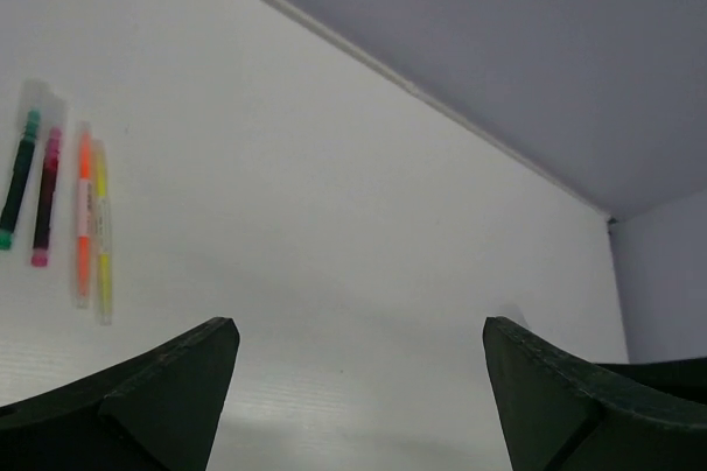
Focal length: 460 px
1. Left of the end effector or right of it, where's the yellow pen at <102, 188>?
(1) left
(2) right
(1) left
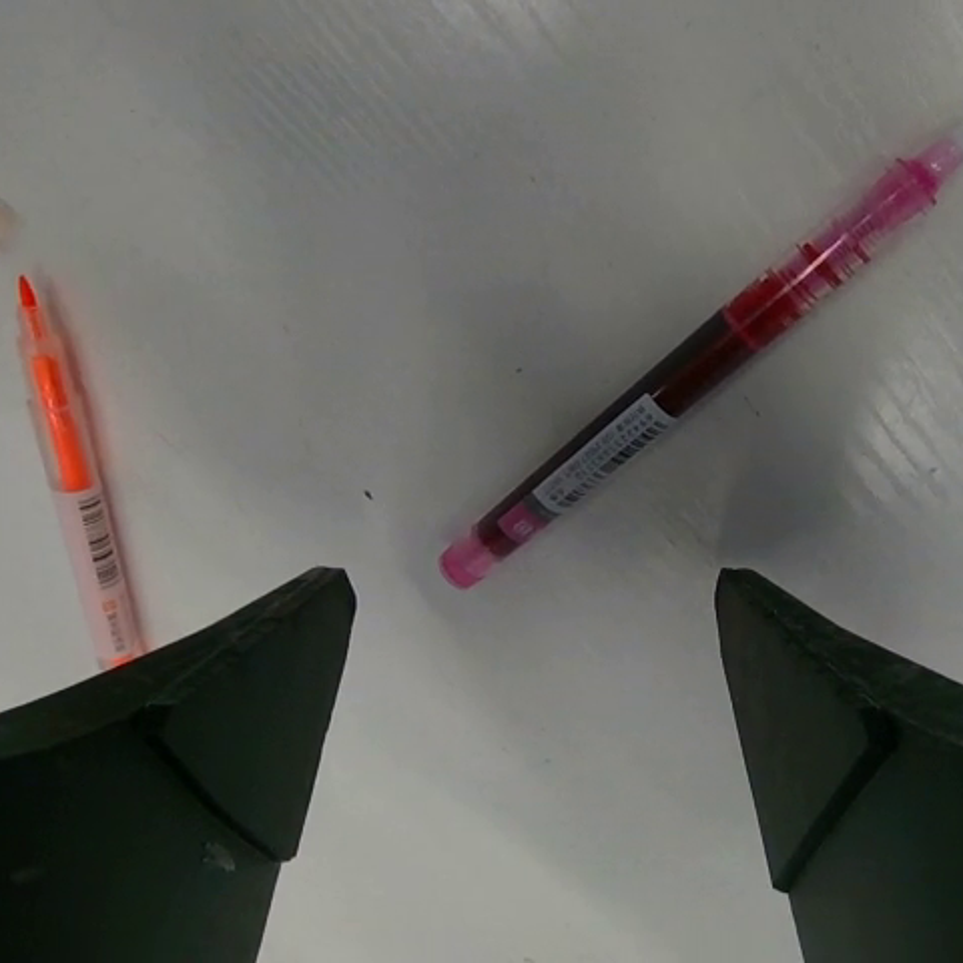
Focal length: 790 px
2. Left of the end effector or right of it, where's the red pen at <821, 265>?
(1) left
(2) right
(2) right
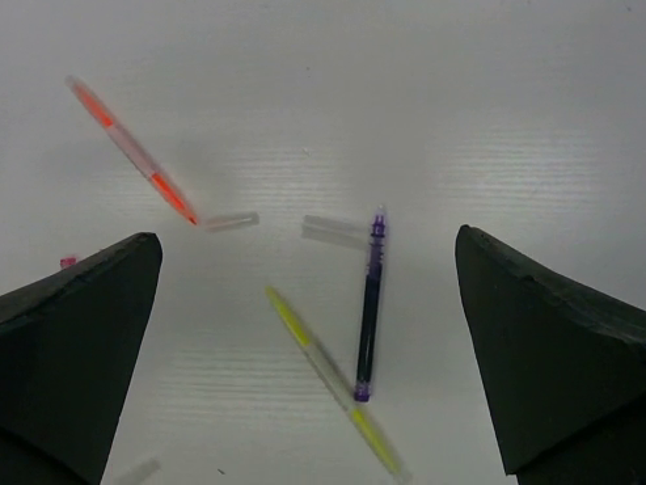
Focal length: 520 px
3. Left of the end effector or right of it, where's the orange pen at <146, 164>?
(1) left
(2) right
(1) left
